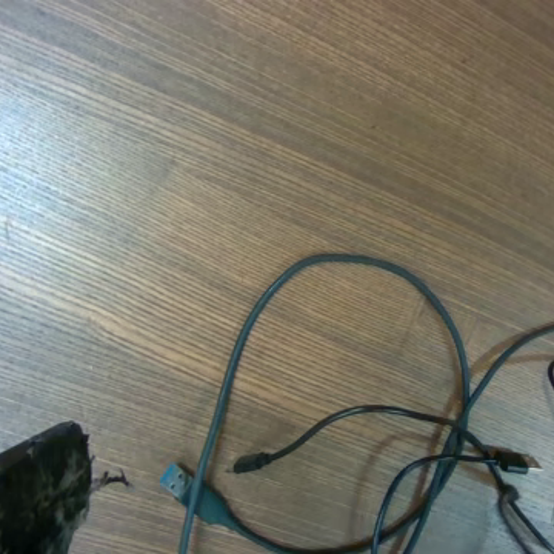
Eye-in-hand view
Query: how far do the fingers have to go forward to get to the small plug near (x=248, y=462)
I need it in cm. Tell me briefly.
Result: Still 13.0 cm.
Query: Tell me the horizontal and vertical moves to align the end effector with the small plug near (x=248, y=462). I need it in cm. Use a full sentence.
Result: Move 4.6 cm to the left and 13.9 cm down to align with the small plug near (x=248, y=462).
